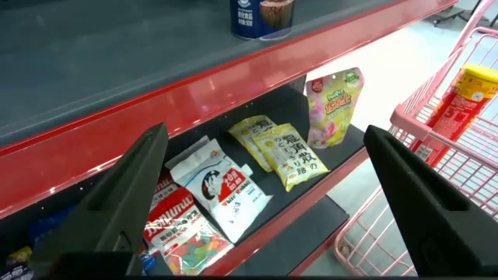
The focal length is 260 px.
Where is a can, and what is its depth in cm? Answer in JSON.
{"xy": [261, 16], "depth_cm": 23.6}
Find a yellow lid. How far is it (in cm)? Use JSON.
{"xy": [479, 71], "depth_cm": 43.6}
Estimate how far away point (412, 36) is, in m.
2.657
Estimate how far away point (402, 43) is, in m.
2.541
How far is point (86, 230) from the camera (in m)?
0.073
